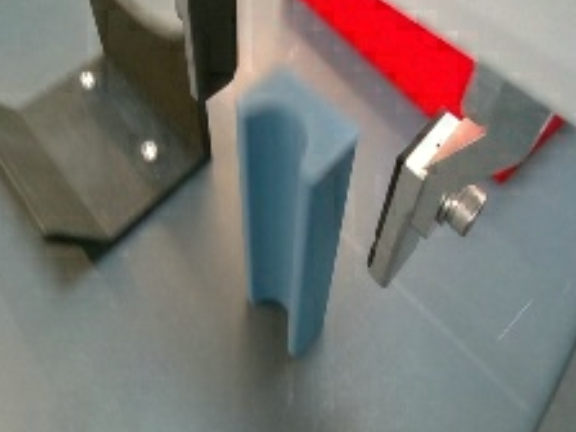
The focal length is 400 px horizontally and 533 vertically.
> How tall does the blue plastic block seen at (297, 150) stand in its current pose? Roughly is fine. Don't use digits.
Ten centimetres
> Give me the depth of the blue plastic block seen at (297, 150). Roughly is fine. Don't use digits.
Fifteen centimetres
